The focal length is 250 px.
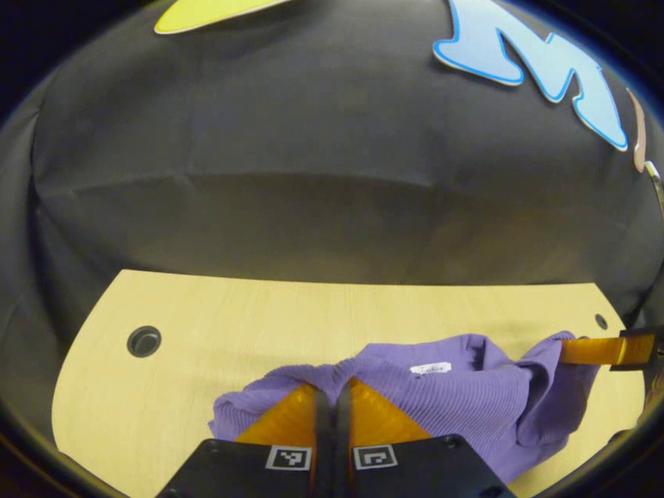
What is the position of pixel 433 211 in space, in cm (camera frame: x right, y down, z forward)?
(13.3, -5.7, 30.6)

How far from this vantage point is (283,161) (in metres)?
0.285

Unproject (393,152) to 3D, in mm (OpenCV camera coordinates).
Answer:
(72, -129, 267)

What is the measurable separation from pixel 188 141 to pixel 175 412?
1.224ft

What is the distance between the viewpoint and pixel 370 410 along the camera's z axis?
9.1cm

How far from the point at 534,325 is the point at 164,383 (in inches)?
22.61

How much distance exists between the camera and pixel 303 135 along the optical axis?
267 mm

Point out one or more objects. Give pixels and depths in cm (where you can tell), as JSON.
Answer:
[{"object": "bunched purple garment", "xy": [456, 401]}, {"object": "pale wooden table", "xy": [207, 323], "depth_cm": 29.3}, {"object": "cloth wall", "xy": [332, 197], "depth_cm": 30.8}]

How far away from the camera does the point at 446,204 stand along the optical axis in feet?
0.980

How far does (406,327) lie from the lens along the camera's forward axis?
1.051 feet

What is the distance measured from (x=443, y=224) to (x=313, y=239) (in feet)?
0.598

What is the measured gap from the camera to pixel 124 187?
0.290 meters

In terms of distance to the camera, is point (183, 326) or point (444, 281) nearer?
point (183, 326)

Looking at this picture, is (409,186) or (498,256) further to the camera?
(498,256)

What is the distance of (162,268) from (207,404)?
0.292 metres

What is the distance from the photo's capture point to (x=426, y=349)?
0.271m

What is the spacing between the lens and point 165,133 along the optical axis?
9.99 inches
